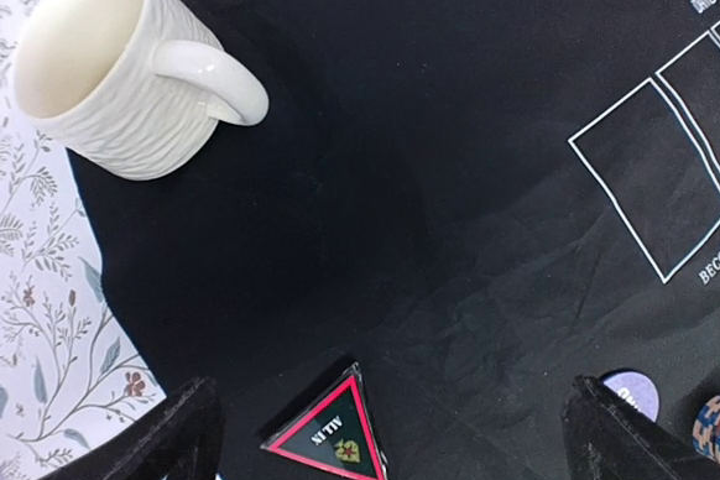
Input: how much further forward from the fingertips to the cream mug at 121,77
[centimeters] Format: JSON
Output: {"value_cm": 8.4}
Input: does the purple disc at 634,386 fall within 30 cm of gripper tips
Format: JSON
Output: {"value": true}
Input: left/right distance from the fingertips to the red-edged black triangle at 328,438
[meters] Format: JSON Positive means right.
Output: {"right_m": -0.031}
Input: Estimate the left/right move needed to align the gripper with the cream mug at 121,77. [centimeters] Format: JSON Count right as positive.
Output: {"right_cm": -10.8}
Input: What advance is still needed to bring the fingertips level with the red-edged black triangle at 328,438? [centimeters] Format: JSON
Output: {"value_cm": 4.7}
